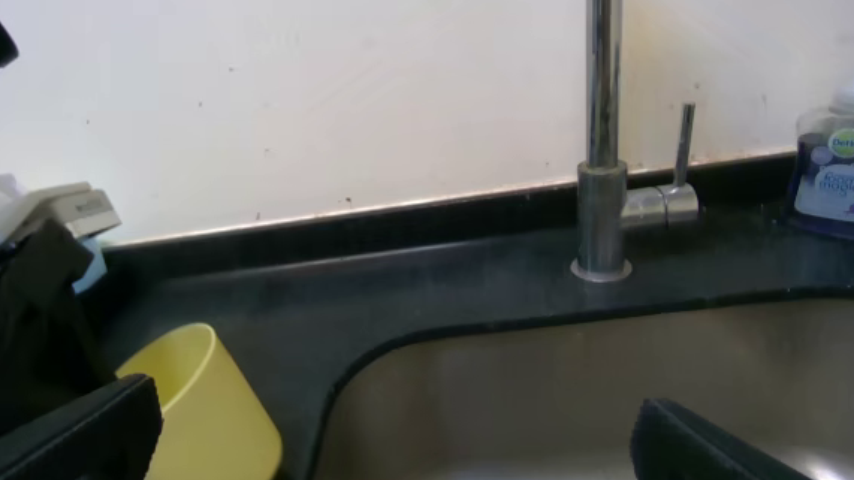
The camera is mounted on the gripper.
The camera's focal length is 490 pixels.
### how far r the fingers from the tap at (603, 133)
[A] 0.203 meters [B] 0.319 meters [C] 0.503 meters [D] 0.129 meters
[B]

